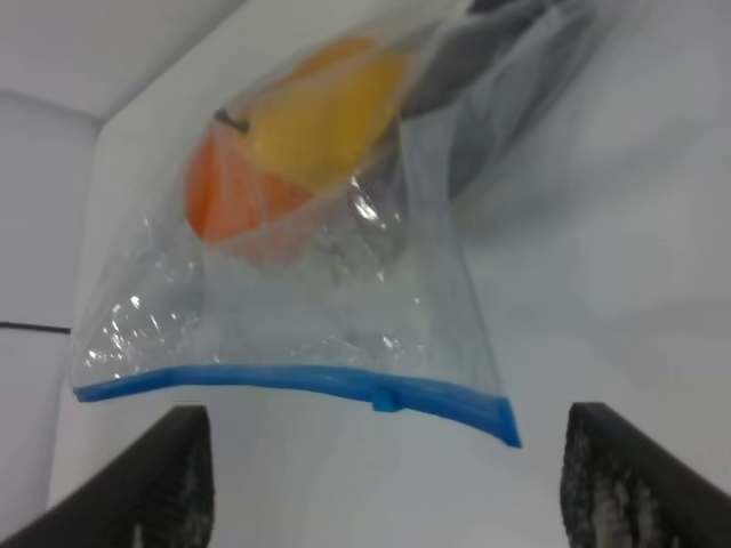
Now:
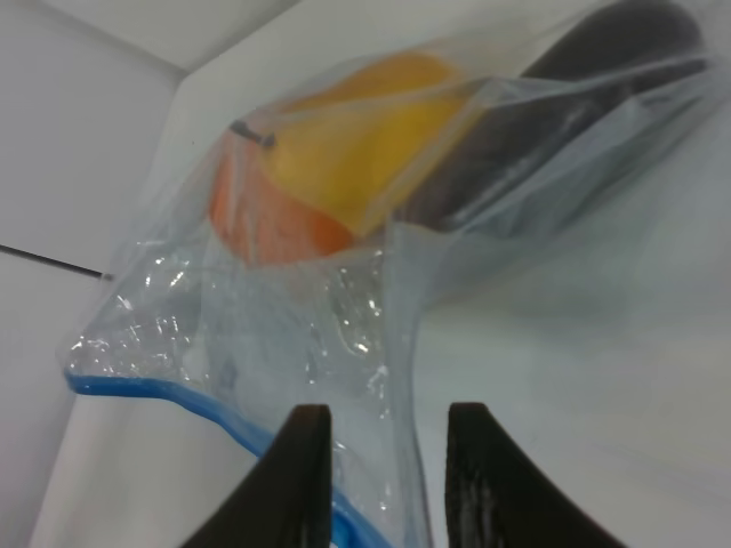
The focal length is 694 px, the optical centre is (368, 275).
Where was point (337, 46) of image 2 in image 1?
[262, 59]
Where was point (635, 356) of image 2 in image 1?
[583, 235]
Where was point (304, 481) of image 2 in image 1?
on the gripper
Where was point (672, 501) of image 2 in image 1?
[635, 333]
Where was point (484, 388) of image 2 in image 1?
[465, 302]
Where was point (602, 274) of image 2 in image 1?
[543, 181]
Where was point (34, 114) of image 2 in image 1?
out of view
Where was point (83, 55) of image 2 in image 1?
[2, 118]
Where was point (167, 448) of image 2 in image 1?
hidden
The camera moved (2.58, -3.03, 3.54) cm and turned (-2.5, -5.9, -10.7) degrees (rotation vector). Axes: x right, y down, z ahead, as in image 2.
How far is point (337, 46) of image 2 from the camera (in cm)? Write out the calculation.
In image 1: (262, 59)
Lens distortion: small
Without the rotation = (262, 59) rotated by (2.5, 5.9, 10.7) degrees = (378, 18)
Shift in x = 378 - 337 = 41 px
Pixels from centre = 378 - 368 = 10 px
Depth = (focal length · move right - pixels from centre · move ahead) / shift = (694 · 2.58 - 10 · 3.54) / 41 = (1790.52 - 35.4) / 41 = 1755.12 / 41 = 42.8 cm
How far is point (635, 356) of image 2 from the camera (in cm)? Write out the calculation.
In image 1: (583, 235)
Lens distortion: small
Without the rotation = (583, 235) rotated by (2.5, 5.9, 10.7) degrees = (671, 252)
Shift in y = 252 - 356 = -104 px
Pixels from centre = 252 - 275 = -23 px
Depth = (focal length · move down - pixels from centre · move ahead) / shift = (694 · (-3.03) - (-23) · 3.54) / (-104) = (-2102.82 - (-81.42)) / (-104) = -2021.4 / (-104) = 19.4 cm
